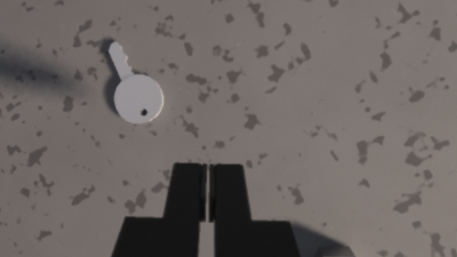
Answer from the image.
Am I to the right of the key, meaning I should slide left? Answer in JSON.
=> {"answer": true}
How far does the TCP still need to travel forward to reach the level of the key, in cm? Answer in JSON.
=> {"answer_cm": 5.8}
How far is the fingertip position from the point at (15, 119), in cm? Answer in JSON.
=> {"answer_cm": 12.9}
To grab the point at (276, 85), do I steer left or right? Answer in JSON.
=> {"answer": "right"}
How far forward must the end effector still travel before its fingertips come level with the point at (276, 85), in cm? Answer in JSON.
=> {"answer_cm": 5.4}
